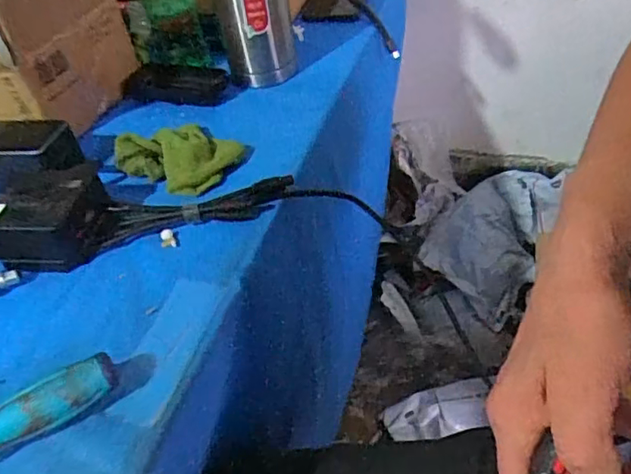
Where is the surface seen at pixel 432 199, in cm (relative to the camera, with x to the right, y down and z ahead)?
(20.8, -6.5, 100.3)

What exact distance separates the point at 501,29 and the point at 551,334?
0.745 metres

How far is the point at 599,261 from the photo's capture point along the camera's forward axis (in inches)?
10.55

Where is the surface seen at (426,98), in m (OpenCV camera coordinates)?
(0.191, -0.236, 0.974)

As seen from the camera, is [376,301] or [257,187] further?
[376,301]

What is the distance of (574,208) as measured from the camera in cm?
29.1

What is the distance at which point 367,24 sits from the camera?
2.288 feet

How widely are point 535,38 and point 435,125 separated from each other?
0.210 metres

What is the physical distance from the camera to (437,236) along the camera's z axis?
40.16 inches

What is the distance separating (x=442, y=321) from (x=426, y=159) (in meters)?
0.281

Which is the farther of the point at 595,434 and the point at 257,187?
the point at 257,187

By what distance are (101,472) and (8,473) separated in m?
0.052

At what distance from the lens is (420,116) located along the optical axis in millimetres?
996

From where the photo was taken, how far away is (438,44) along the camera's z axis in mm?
915

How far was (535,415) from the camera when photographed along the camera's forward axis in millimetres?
267

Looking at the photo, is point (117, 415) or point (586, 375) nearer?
point (586, 375)

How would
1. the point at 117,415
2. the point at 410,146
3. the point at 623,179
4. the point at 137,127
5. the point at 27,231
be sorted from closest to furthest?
the point at 623,179
the point at 117,415
the point at 27,231
the point at 137,127
the point at 410,146

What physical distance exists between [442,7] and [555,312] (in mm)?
722

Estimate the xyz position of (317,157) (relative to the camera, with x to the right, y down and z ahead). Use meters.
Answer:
(0.004, -0.101, 0.730)

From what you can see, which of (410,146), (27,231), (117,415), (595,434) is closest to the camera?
(595,434)

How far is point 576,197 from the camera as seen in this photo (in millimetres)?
295

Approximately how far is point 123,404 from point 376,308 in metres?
0.661

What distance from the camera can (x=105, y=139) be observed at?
60.8cm
